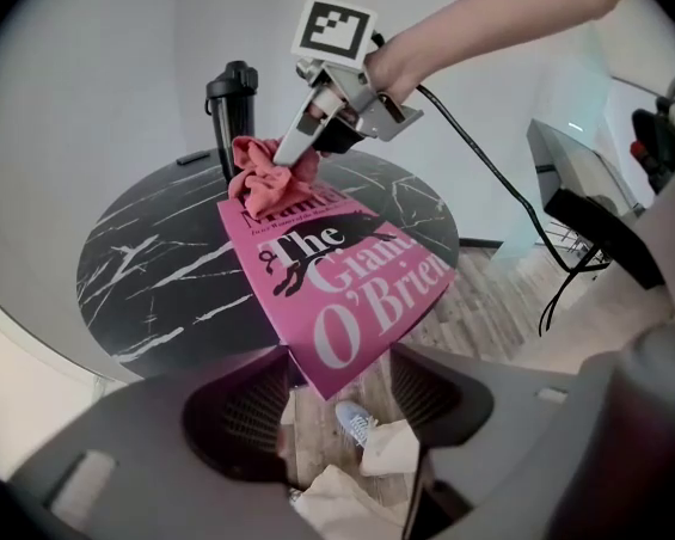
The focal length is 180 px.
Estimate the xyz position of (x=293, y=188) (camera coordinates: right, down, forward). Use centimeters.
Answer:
(-5.4, -9.9, 20.1)

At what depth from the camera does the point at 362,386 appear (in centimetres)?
78.3

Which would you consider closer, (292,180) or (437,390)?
(437,390)

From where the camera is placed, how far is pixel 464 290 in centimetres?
120.8

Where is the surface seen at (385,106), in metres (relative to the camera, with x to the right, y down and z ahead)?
(0.052, -0.177, 0.148)

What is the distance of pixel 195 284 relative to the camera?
6.08 inches

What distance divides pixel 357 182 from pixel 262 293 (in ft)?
1.098

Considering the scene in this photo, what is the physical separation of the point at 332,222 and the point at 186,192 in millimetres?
322

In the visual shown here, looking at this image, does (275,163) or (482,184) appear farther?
(482,184)

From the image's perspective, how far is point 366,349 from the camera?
0.362 ft

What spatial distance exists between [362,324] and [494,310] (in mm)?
1547

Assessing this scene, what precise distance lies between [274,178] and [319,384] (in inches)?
7.71

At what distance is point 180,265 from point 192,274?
0.025 m

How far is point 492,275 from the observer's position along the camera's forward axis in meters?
1.349

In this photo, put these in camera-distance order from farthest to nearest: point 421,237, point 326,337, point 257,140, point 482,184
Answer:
1. point 482,184
2. point 421,237
3. point 257,140
4. point 326,337

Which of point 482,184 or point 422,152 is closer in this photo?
point 422,152

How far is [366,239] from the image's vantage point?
6.99 inches

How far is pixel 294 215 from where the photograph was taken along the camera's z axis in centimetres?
19.4

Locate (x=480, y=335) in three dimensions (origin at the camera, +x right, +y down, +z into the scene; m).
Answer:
(0.933, 0.441, 0.968)

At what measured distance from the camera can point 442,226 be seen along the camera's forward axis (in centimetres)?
27.9

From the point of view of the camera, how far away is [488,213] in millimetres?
1278

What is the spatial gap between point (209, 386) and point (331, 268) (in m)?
0.117

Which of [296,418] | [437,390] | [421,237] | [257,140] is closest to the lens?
[437,390]
